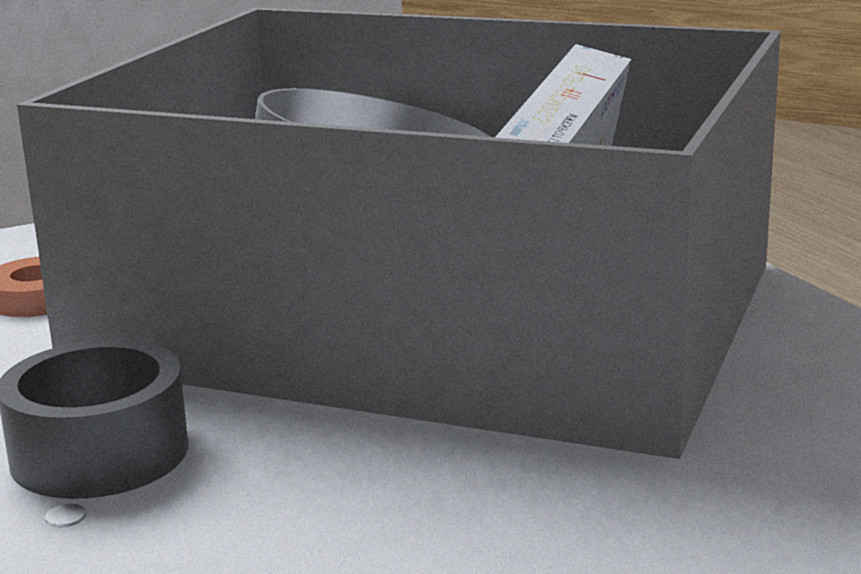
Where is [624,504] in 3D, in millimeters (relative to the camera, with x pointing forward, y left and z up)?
(720, -99, -111)

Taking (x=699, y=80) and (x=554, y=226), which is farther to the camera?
(x=699, y=80)

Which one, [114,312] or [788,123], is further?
[788,123]

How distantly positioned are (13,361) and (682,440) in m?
0.429

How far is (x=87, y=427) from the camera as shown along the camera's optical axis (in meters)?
0.728

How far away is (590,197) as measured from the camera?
28.57 inches

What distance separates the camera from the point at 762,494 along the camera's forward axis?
2.379 feet

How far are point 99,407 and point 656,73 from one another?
1.540 feet

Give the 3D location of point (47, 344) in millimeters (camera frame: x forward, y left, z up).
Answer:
(930, 251, -38)

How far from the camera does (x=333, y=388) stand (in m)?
0.828

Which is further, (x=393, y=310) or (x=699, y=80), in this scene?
(x=699, y=80)

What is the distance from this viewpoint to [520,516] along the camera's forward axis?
2.340 ft

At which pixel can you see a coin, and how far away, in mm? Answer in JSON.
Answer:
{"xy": [65, 515], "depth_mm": 724}

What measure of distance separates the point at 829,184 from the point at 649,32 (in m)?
2.674

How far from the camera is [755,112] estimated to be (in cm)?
88.7

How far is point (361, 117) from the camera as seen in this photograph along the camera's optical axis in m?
1.060

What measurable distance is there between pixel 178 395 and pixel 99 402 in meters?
0.074

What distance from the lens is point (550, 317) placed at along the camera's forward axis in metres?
0.759
